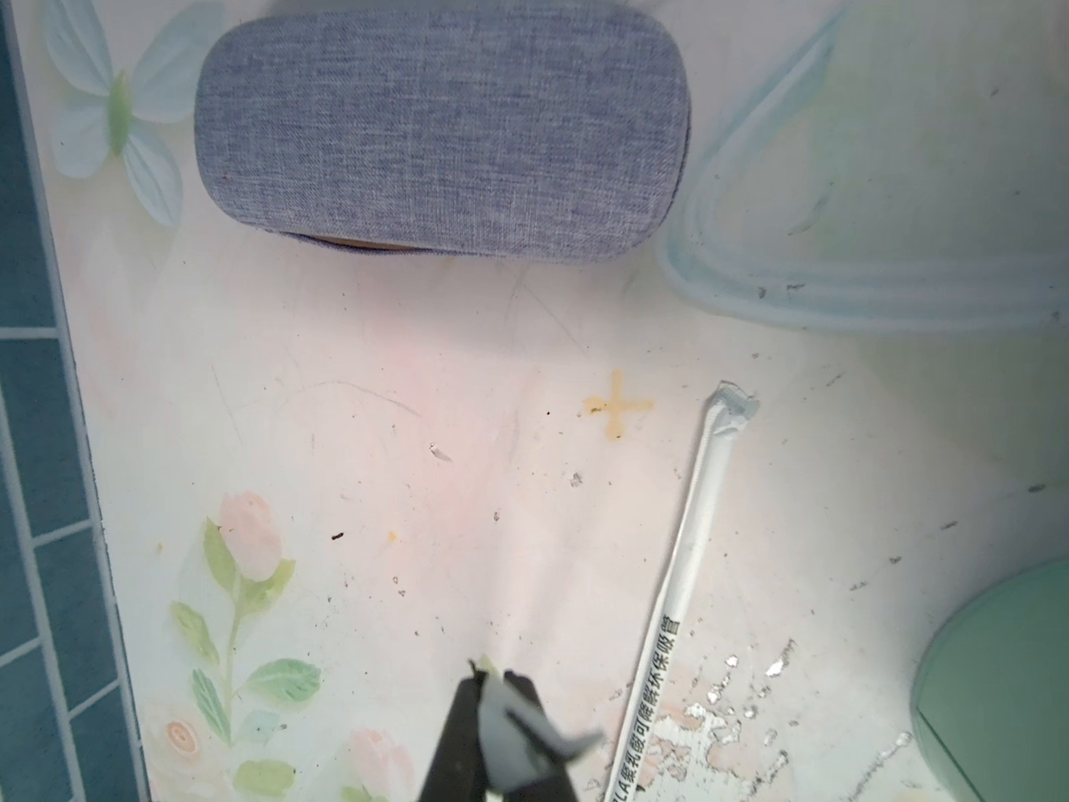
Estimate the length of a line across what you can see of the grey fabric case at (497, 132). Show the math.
Real size ≈ 15.8 cm
Edge pixels: (195, 132), (688, 132)
Size in pixels = 688 - 195 = 493 px
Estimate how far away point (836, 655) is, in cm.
15.7
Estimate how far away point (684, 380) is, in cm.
15.4
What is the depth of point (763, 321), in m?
0.144
